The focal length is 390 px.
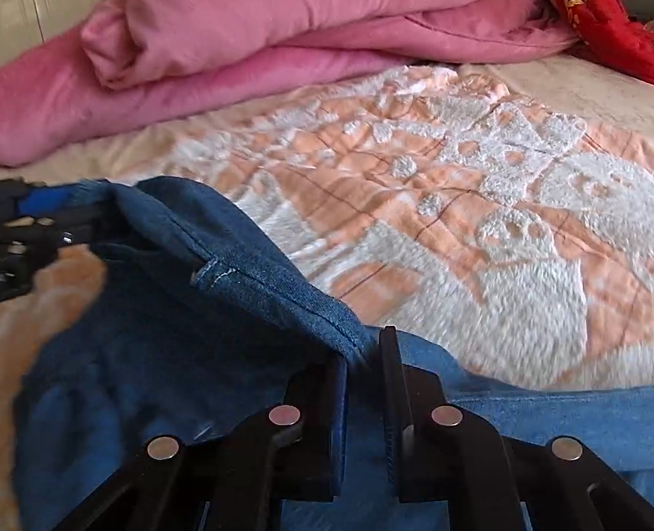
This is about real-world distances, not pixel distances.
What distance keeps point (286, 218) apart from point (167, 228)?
0.176 metres

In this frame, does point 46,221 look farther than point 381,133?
No

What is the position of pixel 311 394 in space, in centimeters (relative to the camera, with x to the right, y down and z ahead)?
(-0.4, 2.9, 8.5)

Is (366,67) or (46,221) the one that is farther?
(366,67)

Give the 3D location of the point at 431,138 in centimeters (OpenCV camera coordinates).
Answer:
(10.3, -12.8, 37.0)

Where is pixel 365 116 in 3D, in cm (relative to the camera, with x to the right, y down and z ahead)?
(4.1, -16.5, 41.3)

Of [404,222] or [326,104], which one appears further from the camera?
[326,104]

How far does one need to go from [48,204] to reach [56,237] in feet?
0.149

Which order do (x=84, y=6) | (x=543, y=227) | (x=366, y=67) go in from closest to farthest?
(x=543, y=227) → (x=366, y=67) → (x=84, y=6)

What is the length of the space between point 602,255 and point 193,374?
0.926ft

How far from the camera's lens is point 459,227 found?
27.6cm

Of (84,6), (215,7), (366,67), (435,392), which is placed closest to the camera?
(435,392)

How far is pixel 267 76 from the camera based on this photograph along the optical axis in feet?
1.678

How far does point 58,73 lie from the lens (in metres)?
0.412

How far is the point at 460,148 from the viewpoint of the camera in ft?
1.172

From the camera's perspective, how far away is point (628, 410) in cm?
13.5

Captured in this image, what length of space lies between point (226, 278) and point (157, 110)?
47.9 cm

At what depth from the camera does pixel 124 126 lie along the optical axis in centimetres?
48.9

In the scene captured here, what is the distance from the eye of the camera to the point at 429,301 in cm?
23.5

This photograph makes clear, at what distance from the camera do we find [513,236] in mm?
265

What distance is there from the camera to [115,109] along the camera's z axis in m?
0.461

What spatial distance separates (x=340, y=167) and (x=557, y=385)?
25.0 centimetres

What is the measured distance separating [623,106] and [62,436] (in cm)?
77.8
